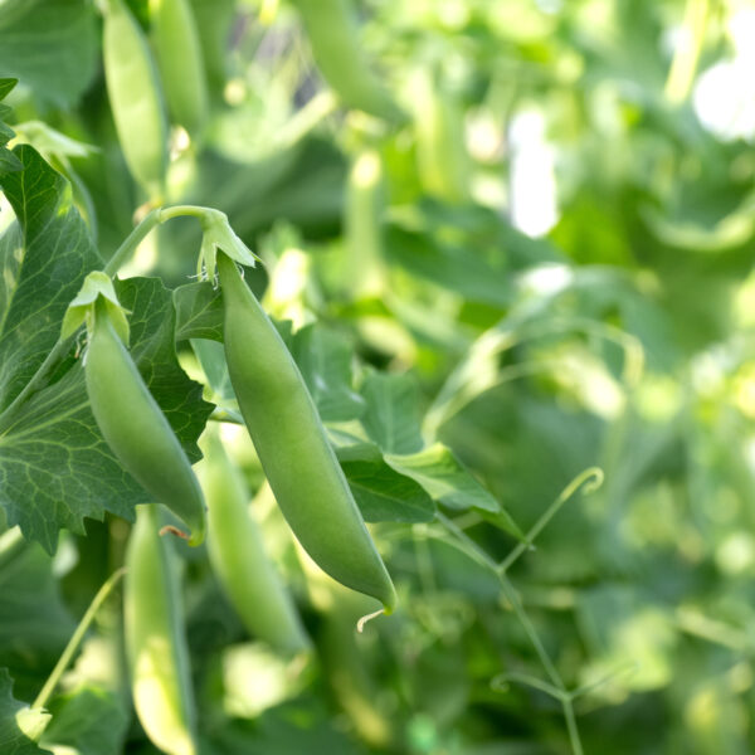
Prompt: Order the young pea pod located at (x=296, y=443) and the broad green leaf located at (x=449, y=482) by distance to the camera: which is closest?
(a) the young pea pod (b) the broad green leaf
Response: (a) the young pea pod

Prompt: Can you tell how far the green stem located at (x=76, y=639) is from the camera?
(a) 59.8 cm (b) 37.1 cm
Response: (b) 37.1 cm

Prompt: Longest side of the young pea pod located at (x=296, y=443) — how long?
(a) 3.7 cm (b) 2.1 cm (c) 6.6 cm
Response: (c) 6.6 cm

